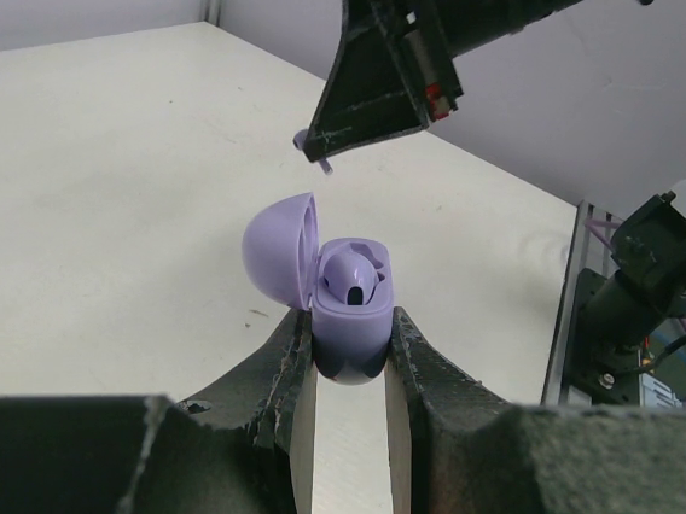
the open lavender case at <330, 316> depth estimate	111 mm
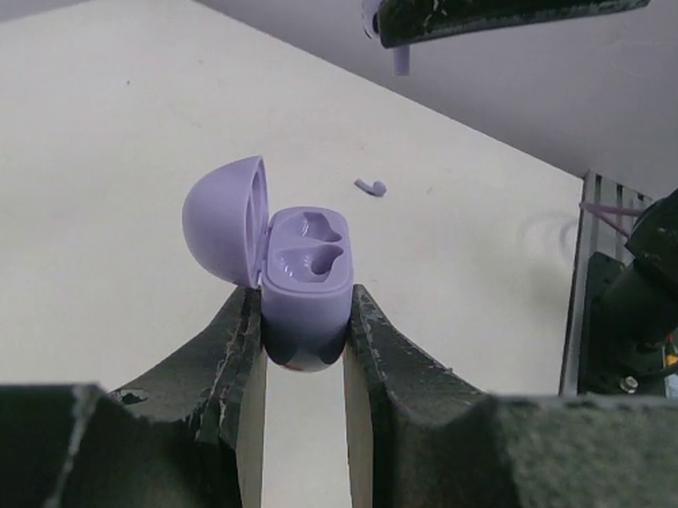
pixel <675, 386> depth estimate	483 mm
